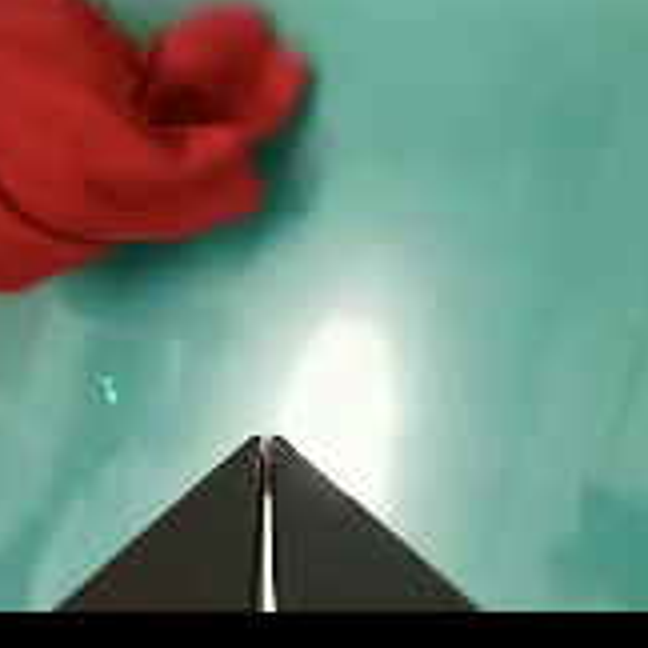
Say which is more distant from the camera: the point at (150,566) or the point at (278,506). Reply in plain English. The point at (278,506) lies farther out.
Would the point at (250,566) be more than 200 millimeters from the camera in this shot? No.
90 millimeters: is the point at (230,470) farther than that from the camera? Yes.
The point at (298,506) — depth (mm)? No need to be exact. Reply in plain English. About 134 millimeters.
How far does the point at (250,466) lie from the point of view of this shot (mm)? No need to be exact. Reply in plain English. 151 millimeters from the camera.
